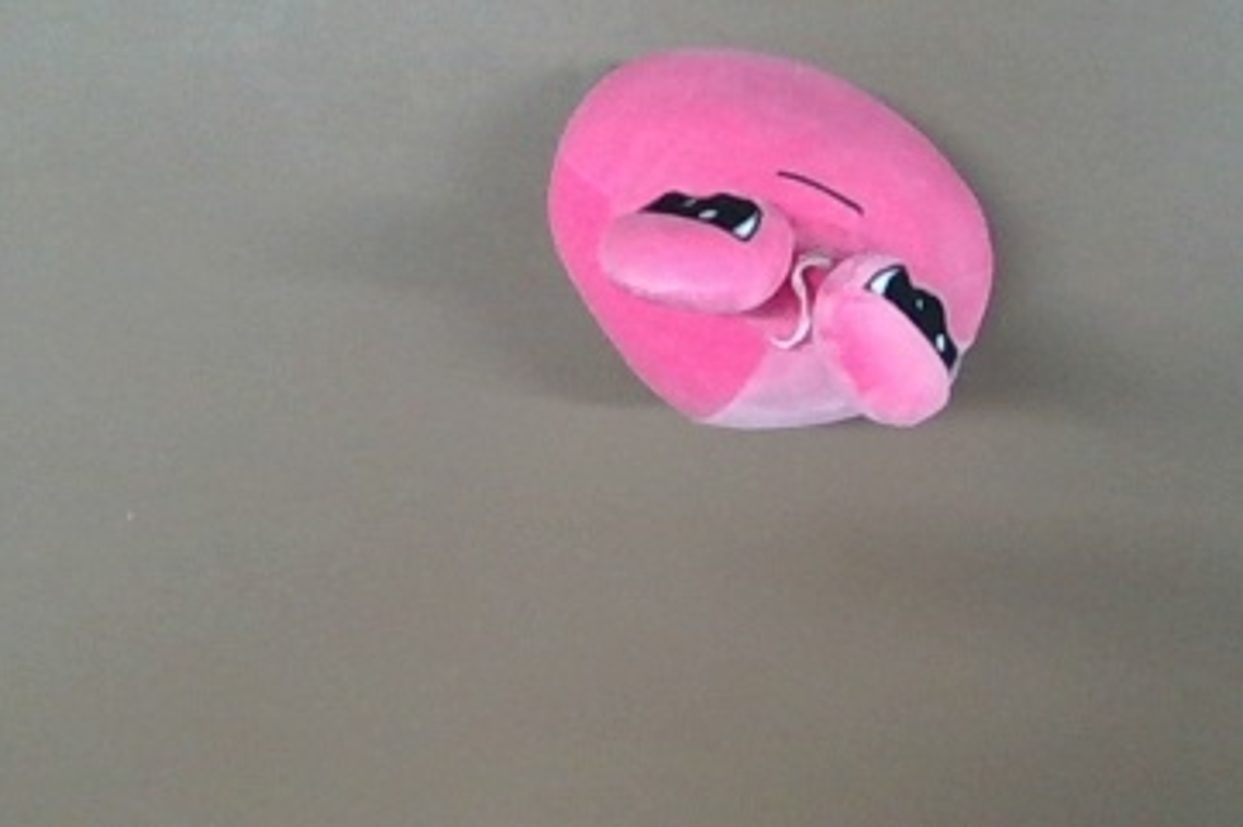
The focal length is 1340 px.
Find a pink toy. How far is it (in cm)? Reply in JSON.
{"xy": [773, 239], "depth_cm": 42.9}
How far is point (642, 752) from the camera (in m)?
0.67
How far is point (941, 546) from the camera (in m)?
0.64
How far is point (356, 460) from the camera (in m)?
0.65
